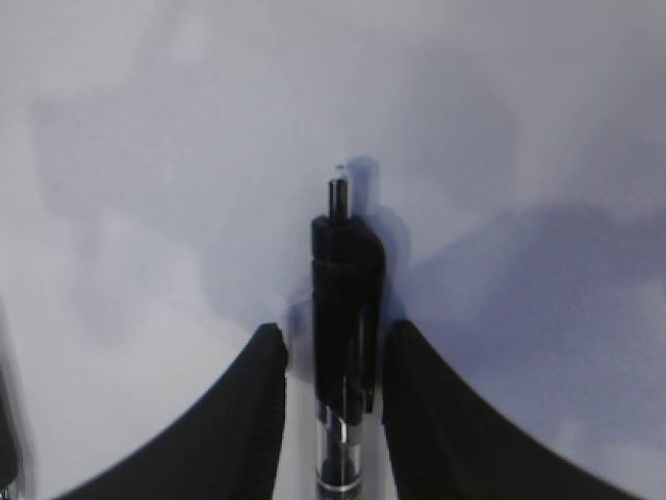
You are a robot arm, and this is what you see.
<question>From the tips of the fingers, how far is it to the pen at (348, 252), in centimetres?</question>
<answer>2.5 cm</answer>
